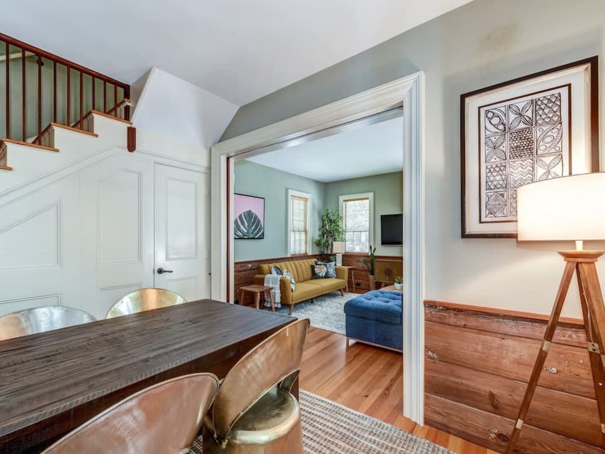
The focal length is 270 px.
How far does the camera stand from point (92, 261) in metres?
2.24

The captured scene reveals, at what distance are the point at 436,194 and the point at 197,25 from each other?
6.19 ft

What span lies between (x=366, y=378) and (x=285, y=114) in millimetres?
2435

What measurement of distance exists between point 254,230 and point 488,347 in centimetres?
399

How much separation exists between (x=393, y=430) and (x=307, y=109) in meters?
2.41

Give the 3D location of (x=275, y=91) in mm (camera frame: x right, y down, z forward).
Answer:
(-256, -1284, 2583)

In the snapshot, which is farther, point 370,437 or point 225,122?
point 225,122

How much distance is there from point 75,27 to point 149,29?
49 cm

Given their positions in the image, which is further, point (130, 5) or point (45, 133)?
point (45, 133)

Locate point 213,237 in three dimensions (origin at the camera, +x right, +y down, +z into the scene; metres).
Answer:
(-1.02, 0.12, 3.13)

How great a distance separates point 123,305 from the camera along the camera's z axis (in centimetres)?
165

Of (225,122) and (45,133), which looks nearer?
(45,133)

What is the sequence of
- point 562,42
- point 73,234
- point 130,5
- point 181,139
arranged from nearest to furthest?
1. point 562,42
2. point 130,5
3. point 73,234
4. point 181,139

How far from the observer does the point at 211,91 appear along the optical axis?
2580mm

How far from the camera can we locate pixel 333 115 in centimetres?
215

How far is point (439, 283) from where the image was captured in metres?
1.69

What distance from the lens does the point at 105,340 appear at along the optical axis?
113cm

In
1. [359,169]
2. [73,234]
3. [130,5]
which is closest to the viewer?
[130,5]

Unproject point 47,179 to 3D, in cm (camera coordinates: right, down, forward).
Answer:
(-188, -35, 199)

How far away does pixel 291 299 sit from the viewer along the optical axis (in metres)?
4.17

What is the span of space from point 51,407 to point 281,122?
233cm

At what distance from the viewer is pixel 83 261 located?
7.16 feet

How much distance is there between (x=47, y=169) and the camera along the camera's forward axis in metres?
1.98
